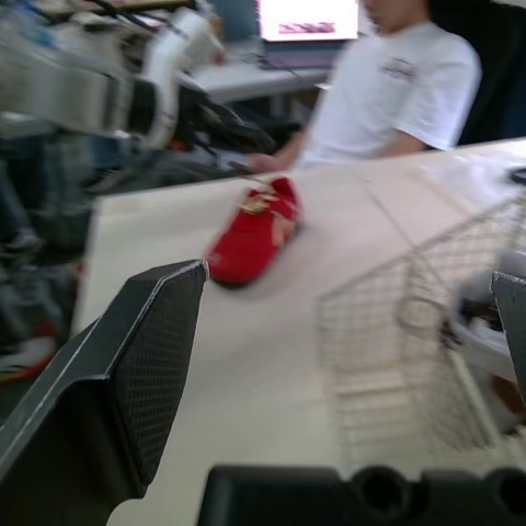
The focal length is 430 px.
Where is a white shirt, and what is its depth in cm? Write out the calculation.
Position in the image: (411, 81)
Edge pixels: (376, 36), (390, 145)
Size in pixels = √((390 − 376)² + (145 − 36)²) = 110 px
Physical size ≈ 25.7 cm
Distance = focal length × physical size / size in pixels = 430 × 25.7 / 110 = 100.5 cm
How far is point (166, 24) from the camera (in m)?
0.38
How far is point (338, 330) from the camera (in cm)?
39.3
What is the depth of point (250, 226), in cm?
50.2
